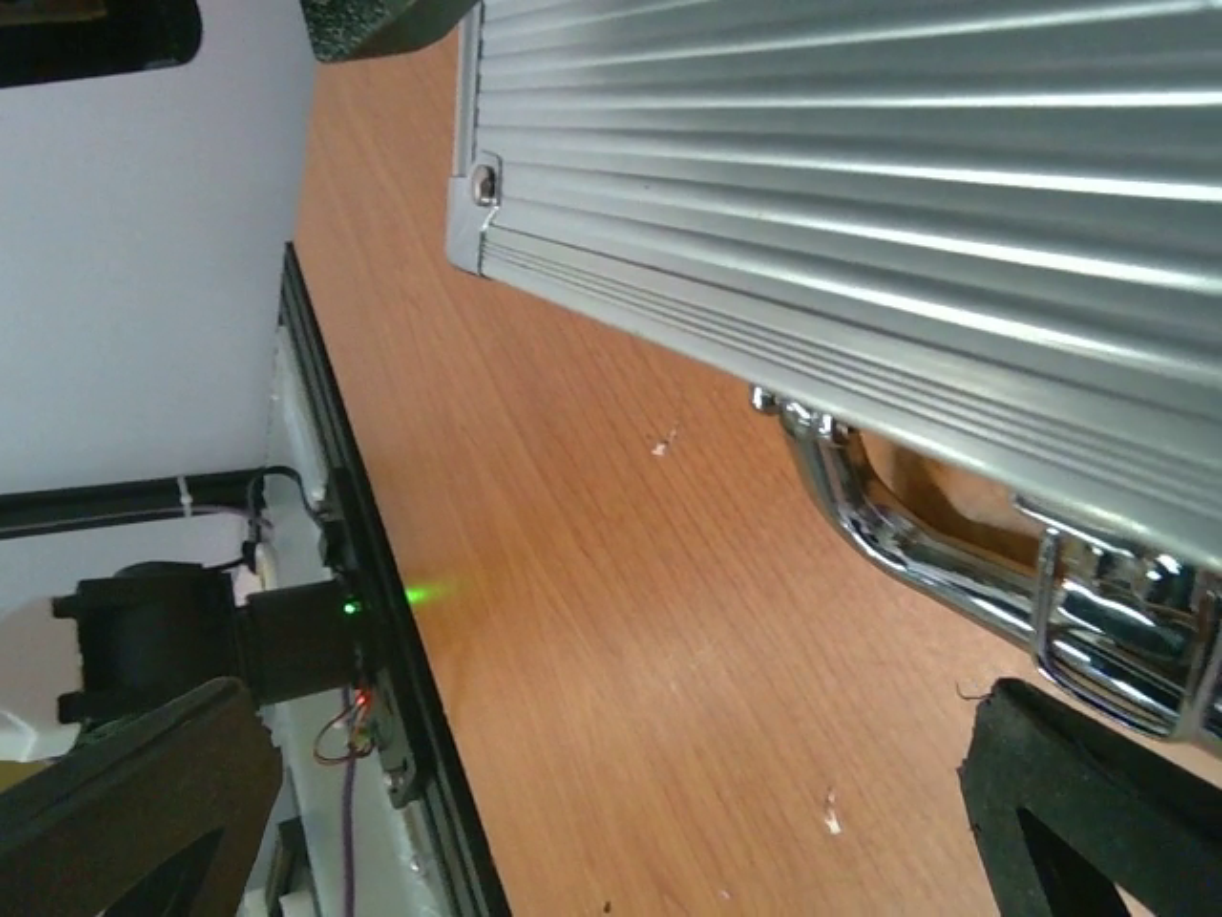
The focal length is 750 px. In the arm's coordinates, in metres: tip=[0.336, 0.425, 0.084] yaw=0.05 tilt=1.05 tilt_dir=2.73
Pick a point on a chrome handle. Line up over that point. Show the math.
Chrome handle: at (1117, 619)
Spot straight below the gripper: (935, 641)
Offset right in the picture ≈ 0.038 m
Offset up in the picture ≈ 0.016 m
Picture right, in the arm's axes = (cos(yaw), sin(yaw)) = (cos(0.05), sin(0.05)) = (0.999, 0.050)
Picture up, in the arm's axes = (-sin(yaw), cos(yaw)) = (-0.050, 0.999)
Move = offset right · picture right + offset up · picture up = 0.038 · (0.999, 0.050) + 0.016 · (-0.050, 0.999) = (0.037, 0.018) m
Goal = tip + move = (0.336, 0.425) + (0.037, 0.018) = (0.373, 0.443) m
Length of the move = √(0.037² + 0.018²) = 0.041 m
Lined up already (within 0.02 m)? 0.041 ≥ 0.02, so no
